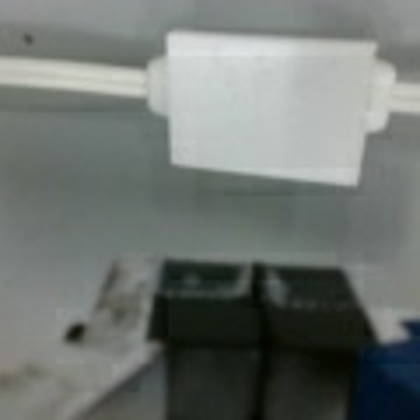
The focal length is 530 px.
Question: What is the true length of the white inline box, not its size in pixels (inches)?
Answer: 2.3

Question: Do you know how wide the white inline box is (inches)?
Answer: 1.2

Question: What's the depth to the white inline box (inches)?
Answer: 4.5

